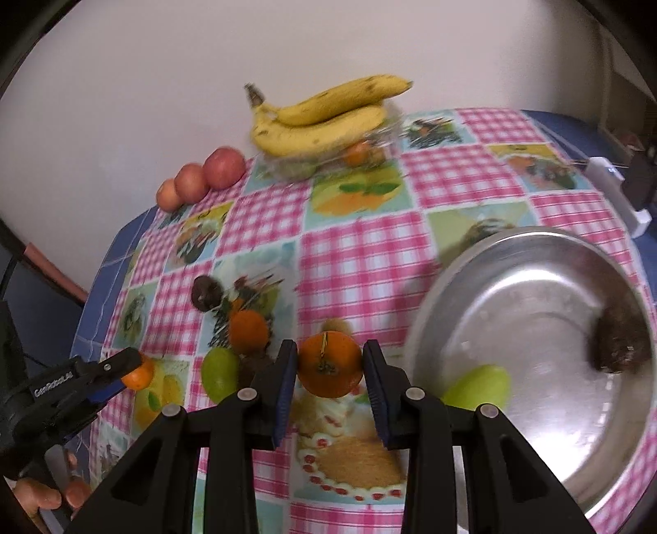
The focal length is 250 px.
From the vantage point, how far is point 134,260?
15.94 inches

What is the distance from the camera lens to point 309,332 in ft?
0.682

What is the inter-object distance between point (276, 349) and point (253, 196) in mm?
239

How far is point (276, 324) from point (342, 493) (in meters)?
0.154

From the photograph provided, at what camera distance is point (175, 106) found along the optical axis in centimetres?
32.4

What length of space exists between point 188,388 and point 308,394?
13.8cm

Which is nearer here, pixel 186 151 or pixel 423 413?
pixel 423 413

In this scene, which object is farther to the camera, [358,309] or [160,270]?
[160,270]

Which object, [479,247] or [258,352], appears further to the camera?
[258,352]

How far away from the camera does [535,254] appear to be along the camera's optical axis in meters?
0.149

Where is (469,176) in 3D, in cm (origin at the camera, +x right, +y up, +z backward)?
(15.4, 11.4, -22.2)

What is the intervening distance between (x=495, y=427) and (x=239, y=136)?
517mm

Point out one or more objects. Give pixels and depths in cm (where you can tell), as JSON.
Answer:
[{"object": "green fruit", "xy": [219, 374], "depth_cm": 17.9}, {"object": "clear container", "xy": [328, 162]}, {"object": "dark brown fruit", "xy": [621, 343]}, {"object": "metal bowl", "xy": [533, 287], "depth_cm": 15.3}]

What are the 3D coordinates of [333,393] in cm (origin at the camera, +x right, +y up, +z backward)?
(0.3, -5.6, -11.8)

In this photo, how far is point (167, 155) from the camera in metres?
0.415

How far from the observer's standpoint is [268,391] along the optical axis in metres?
0.083

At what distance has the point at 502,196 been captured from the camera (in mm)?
195

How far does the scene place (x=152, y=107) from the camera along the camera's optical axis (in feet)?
1.030
